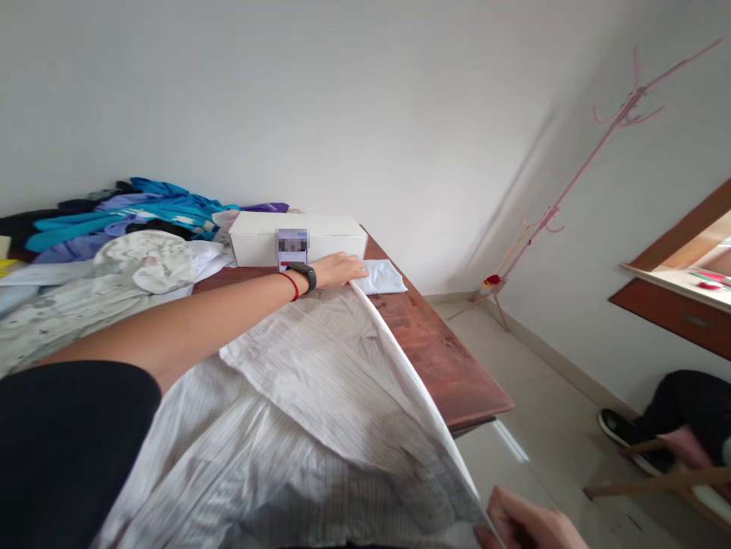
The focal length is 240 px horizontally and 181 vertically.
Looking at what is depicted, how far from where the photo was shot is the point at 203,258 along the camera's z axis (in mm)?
569

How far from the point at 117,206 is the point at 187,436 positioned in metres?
0.77

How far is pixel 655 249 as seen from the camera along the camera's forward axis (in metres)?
0.92

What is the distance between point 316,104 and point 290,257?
1.01 metres

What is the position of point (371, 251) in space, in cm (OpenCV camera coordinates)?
(2.5, -10.6, 81.0)

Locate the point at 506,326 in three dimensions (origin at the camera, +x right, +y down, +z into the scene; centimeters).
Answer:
(95.3, 45.9, 155.4)

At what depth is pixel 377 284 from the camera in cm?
58.3

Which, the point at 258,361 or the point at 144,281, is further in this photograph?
the point at 144,281

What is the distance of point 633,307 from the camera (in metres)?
0.98

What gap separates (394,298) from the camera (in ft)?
1.90

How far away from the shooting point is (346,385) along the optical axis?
347 mm

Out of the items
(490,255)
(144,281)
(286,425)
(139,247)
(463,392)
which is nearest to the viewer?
(286,425)

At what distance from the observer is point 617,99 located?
0.89m

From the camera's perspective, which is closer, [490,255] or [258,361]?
[258,361]

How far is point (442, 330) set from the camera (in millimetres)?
497

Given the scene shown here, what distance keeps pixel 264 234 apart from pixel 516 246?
1279 millimetres

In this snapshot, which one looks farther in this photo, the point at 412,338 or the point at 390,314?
the point at 390,314

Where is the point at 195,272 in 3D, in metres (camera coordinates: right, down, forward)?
(-0.376, -0.006, 0.536)

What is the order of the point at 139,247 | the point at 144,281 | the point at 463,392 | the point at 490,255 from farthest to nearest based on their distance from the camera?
1. the point at 490,255
2. the point at 139,247
3. the point at 144,281
4. the point at 463,392

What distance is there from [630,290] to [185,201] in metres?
1.77

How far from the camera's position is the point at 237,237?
574mm

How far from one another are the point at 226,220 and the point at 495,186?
47.60 inches

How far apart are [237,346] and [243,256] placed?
31.6 cm
